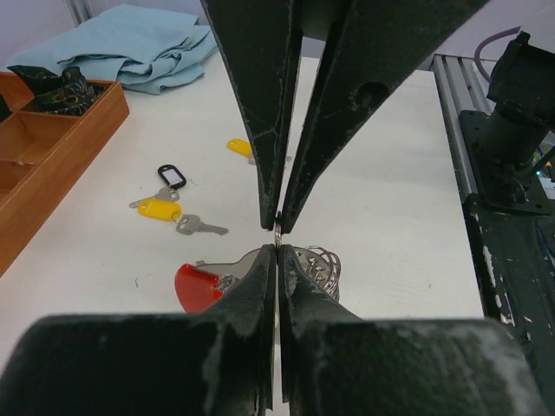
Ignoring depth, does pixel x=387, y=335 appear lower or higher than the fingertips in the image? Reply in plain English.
In the image, pixel x=387, y=335 appears lower than the fingertips.
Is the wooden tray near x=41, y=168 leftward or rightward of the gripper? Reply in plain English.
The wooden tray near x=41, y=168 lies to the gripper's left.
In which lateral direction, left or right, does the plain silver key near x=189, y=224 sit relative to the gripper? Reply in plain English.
Relative to my fingers, the plain silver key near x=189, y=224 is on my left.
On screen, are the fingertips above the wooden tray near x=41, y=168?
No.
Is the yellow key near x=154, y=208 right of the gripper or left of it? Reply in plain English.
Compared with the jaws, the yellow key near x=154, y=208 is off to the left.
